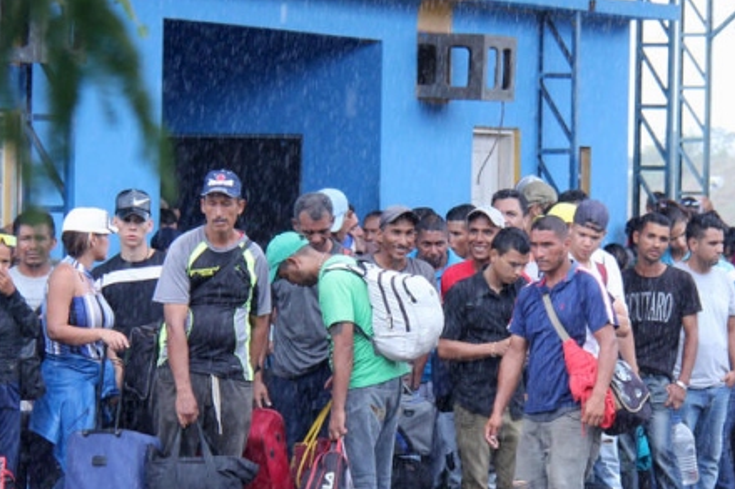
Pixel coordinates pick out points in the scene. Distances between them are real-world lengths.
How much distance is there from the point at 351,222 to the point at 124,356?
1892 millimetres

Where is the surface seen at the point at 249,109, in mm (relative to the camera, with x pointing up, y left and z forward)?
(1198, 1043, 20618)

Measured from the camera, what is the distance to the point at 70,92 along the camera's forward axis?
2400 millimetres

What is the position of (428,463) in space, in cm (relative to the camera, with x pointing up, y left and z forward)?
(-114, -32, 1208)

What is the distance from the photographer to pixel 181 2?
17.4 metres

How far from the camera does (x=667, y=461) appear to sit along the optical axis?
13154 mm

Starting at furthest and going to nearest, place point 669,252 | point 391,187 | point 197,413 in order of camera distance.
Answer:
point 391,187
point 669,252
point 197,413

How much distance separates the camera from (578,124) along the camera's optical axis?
70.7 ft

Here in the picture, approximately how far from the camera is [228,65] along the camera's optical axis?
2056 centimetres

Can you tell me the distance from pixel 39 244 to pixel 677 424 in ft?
33.4

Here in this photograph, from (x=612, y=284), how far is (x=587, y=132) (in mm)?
10569

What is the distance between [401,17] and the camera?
19.9 meters

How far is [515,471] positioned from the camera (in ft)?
37.2

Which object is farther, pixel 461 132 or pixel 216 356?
pixel 461 132

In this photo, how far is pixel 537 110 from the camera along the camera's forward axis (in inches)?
844

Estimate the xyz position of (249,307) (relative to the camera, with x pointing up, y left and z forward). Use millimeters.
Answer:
(-307, 569, 11232)

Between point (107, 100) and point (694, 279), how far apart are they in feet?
36.2

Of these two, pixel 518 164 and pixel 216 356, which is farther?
pixel 518 164

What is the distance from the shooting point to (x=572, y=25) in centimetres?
2175

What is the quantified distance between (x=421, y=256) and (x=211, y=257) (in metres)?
2.54

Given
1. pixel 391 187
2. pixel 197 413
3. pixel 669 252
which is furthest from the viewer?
pixel 391 187

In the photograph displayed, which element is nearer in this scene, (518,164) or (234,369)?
(234,369)

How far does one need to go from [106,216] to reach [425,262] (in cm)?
265
